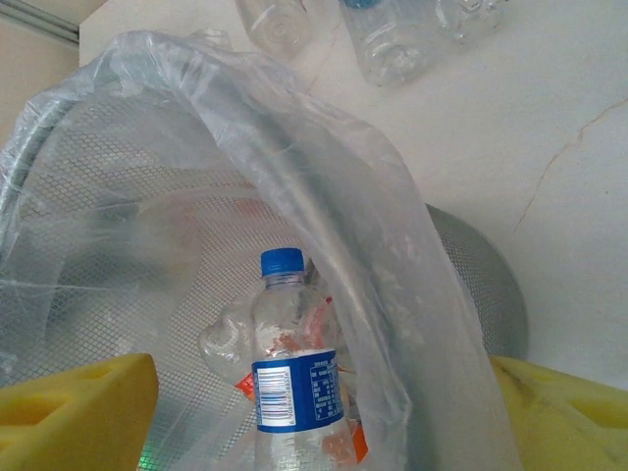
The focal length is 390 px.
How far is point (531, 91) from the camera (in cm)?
30.1
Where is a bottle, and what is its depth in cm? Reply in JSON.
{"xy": [278, 25], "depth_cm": 40.3}
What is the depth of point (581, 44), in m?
0.283
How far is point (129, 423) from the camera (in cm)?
8.2
